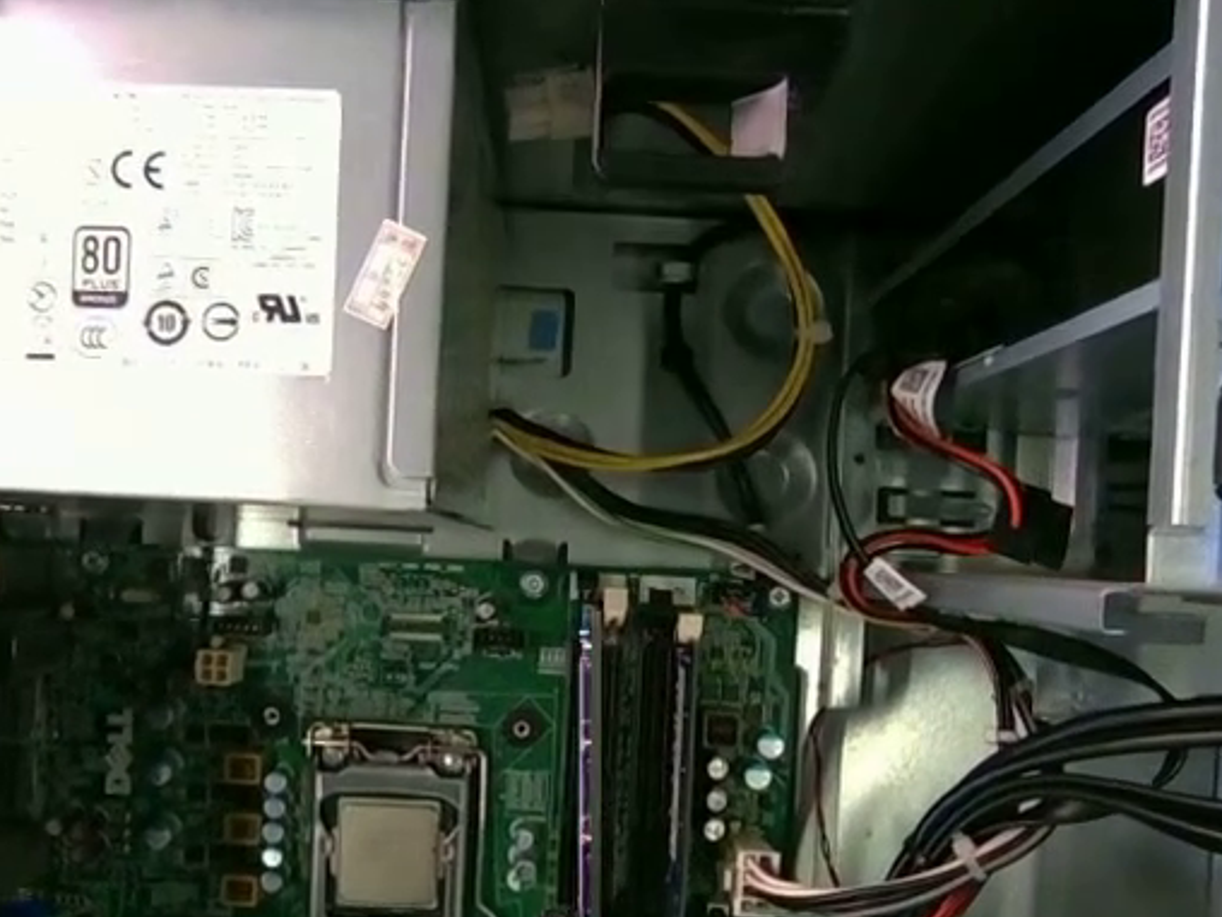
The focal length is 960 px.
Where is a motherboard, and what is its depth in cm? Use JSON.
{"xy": [299, 773], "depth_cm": 28.4}
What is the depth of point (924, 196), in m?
0.243
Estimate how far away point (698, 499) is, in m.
0.289
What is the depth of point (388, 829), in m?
0.278
